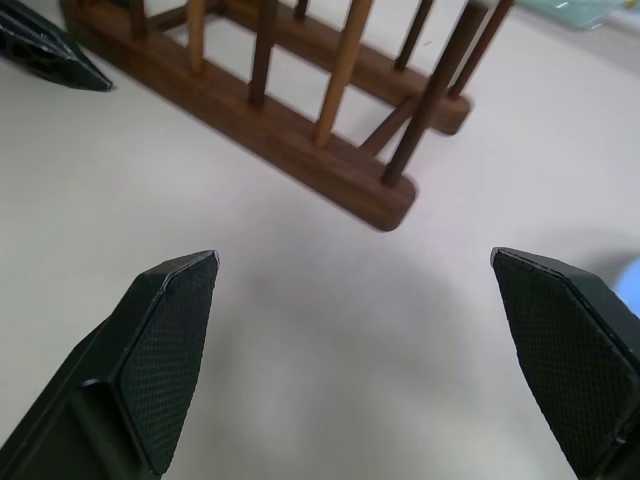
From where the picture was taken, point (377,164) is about 186 millimetres away.
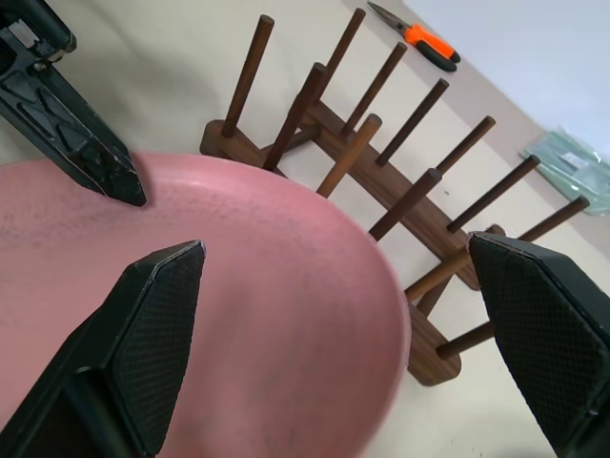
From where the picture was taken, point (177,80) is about 281 millimetres away.
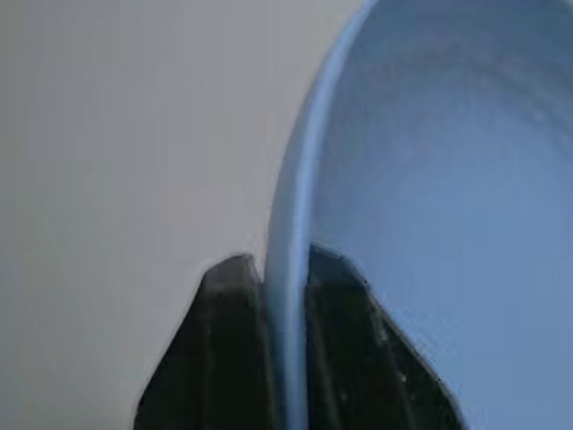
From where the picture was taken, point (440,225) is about 138 millimetres away.
